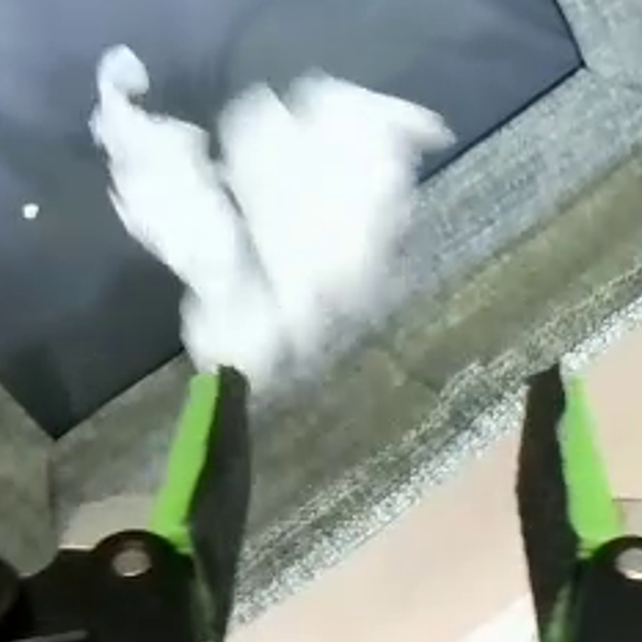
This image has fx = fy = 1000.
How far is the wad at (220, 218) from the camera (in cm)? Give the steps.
Real size ~ 8.5 cm
Endpoints: (112, 201), (398, 247)
Apparent size = sqrt((398 - 112)**2 + (247 - 201)**2) = 290 px
Distance = focal length * real size / apparent size = 1000 * 8.5 / 290 = 29.3 cm
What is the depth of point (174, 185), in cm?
27.0
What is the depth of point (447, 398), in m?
0.251
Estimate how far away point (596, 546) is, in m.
0.107
